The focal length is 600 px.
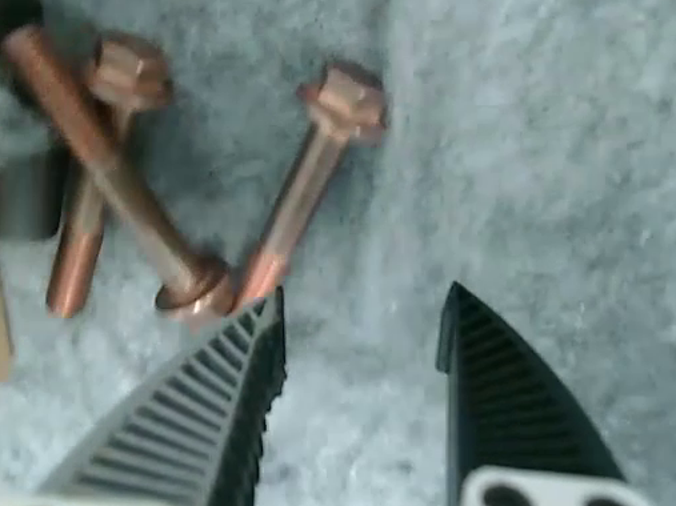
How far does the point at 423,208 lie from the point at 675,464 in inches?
4.02

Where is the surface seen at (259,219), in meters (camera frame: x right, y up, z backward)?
(-0.020, 0.008, -0.149)

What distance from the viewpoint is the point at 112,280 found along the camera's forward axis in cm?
16.1

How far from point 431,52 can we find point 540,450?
0.085 meters

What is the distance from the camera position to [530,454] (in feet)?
0.276

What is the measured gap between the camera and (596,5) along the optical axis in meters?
0.123

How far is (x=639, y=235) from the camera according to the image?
0.141m

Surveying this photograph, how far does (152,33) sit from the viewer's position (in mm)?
134

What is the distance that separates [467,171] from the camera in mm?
139

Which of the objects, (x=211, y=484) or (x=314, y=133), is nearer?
(x=211, y=484)

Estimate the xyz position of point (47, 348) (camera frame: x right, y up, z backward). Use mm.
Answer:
(-82, -27, -172)

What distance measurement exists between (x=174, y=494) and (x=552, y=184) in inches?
4.07

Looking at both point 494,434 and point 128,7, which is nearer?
point 494,434

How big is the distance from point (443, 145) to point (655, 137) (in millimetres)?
47

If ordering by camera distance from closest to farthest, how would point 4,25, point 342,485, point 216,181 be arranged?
point 4,25
point 216,181
point 342,485

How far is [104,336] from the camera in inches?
6.62

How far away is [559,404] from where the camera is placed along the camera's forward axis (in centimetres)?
9.3

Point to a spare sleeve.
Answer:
(20, 195)
